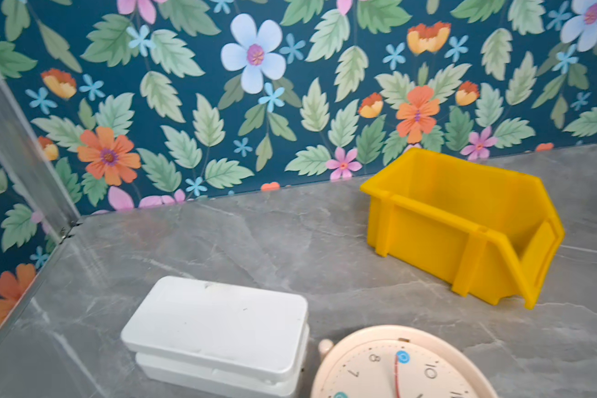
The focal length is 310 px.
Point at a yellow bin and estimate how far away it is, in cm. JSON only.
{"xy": [431, 218], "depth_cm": 29.6}
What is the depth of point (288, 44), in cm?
43.7
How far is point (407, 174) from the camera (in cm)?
39.8
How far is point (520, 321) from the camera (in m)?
0.290
